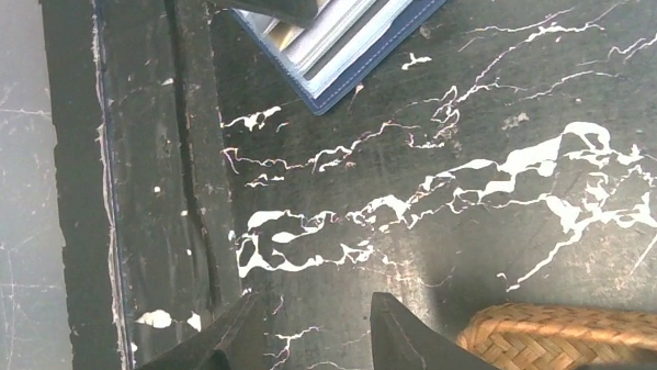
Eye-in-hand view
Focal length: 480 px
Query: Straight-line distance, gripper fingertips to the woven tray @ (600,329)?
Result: 112 millimetres
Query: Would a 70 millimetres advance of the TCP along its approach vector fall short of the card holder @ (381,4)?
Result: Yes
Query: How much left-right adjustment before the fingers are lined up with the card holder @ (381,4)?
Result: 42 millimetres right
